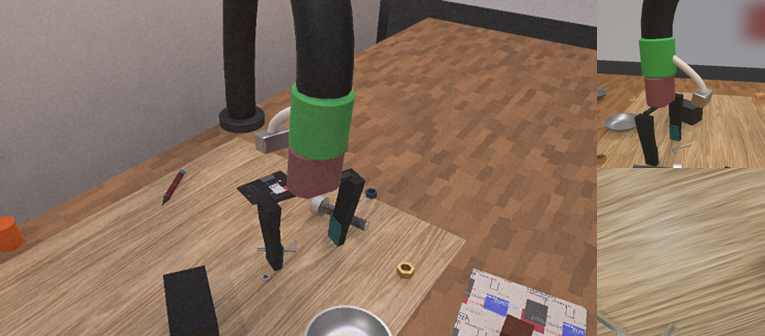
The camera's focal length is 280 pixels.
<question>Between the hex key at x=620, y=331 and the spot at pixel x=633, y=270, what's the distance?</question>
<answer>29 mm</answer>
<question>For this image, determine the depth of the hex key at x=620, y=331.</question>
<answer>125 mm</answer>
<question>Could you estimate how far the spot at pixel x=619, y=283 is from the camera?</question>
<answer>126 mm</answer>
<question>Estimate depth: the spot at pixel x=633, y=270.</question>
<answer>126 mm</answer>
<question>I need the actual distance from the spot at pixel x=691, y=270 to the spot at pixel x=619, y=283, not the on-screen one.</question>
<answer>33 mm</answer>
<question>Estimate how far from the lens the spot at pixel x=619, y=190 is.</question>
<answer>122 mm</answer>
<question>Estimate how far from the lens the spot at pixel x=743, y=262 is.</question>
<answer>127 mm</answer>
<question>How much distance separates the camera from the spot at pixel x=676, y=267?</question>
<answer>126 mm</answer>
